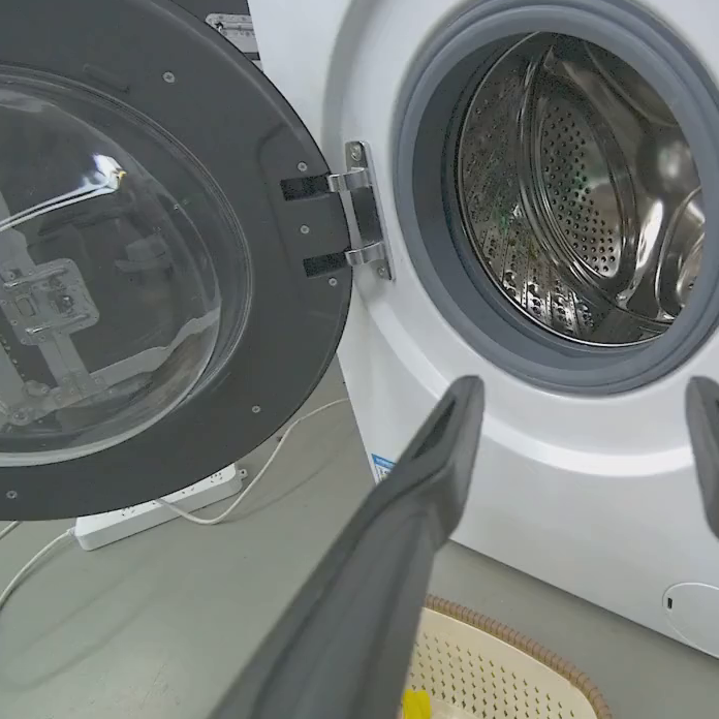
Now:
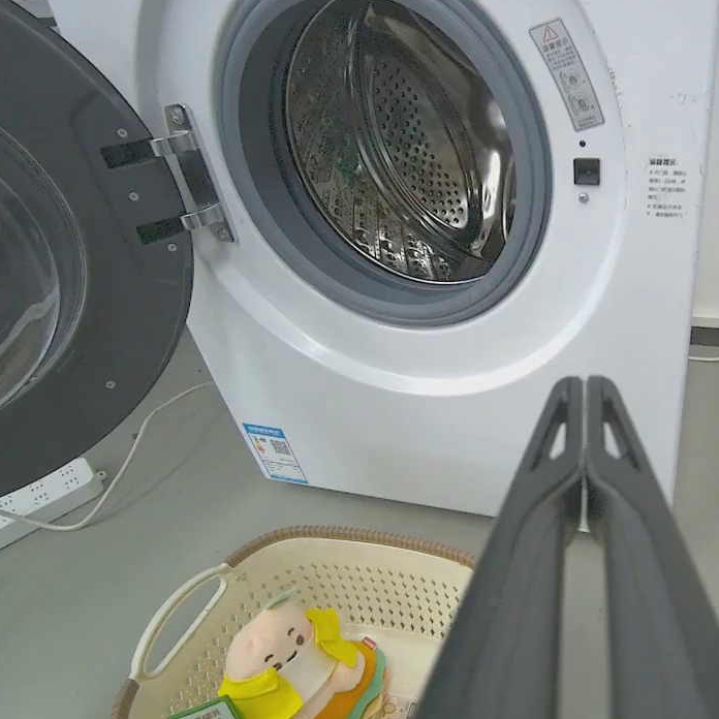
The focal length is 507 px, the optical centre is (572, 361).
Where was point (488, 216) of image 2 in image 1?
[640, 266]
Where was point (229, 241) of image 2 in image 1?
[387, 278]
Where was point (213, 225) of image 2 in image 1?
[374, 262]
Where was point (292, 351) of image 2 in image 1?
[428, 395]
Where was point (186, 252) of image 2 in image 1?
[345, 287]
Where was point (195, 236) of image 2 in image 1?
[356, 271]
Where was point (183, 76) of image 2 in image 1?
[367, 113]
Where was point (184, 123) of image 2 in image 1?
[361, 160]
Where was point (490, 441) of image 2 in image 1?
[618, 530]
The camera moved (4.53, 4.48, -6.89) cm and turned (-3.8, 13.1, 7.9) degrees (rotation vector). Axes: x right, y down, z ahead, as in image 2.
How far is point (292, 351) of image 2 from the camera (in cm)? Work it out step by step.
Same point in image 1: (428, 395)
Lens distortion: small
Without the rotation = (428, 395) rotated by (3.8, -13.1, -7.9) degrees = (297, 393)
Shift in y = 393 − 351 = 42 px
Pixels from centre = 393 − 361 = 32 px
Depth = (focal length × move down − pixels from centre × move ahead) ÷ shift = (507 × 4.48 − 32 × (-6.89)) ÷ 42 = (2271.36 − (-220.48)) ÷ 42 = 2491.84 ÷ 42 = 59.3 cm
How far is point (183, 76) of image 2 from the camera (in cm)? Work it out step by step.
Same point in image 1: (367, 113)
Lens distortion: too large to triangulate
Depth ≈ 46.7 cm
